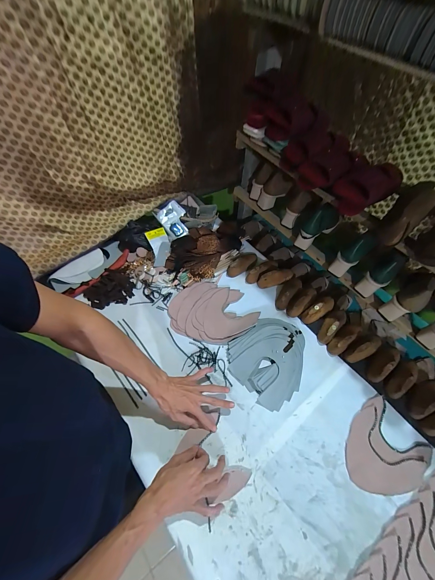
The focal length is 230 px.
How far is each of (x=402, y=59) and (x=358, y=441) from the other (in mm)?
780

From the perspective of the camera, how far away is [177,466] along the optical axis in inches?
17.58

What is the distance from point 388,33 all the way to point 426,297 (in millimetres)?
517

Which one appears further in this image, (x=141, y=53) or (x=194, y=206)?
(x=194, y=206)

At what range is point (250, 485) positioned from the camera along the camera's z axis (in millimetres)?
499

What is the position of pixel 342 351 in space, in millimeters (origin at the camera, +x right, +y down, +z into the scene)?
(360, 176, 647)

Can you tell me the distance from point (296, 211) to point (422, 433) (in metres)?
0.705

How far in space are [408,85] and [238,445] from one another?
41.48 inches

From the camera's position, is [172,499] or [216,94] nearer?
[172,499]

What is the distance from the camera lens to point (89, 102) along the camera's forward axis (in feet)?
2.036

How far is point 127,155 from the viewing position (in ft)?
2.530

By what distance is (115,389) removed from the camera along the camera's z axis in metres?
0.582

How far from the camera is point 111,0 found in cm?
51.0

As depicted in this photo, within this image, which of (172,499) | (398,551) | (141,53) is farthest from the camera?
(141,53)

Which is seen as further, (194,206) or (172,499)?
(194,206)

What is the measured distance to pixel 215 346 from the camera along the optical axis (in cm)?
66.3

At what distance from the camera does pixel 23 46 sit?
1.594 ft

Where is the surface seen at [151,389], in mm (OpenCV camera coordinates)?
(-141, 212, 478)

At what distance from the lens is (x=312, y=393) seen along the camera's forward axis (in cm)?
60.4

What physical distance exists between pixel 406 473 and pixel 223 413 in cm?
43.7

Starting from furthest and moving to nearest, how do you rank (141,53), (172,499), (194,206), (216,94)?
1. (194,206)
2. (216,94)
3. (141,53)
4. (172,499)

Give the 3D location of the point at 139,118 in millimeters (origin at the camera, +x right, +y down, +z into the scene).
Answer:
(-250, -547, 717)

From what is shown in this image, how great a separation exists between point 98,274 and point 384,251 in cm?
88.1
